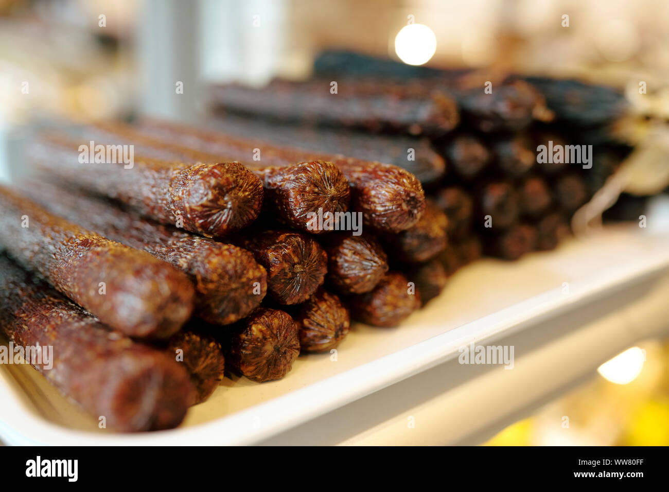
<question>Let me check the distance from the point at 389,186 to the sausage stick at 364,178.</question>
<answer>0.015 m.</answer>
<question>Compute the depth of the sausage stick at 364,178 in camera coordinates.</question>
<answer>0.392 m.</answer>
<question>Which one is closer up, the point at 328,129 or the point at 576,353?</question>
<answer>The point at 576,353.</answer>
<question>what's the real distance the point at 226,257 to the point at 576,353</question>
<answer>0.208 m.</answer>
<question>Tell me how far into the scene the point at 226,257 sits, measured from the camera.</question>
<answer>0.342 m.</answer>
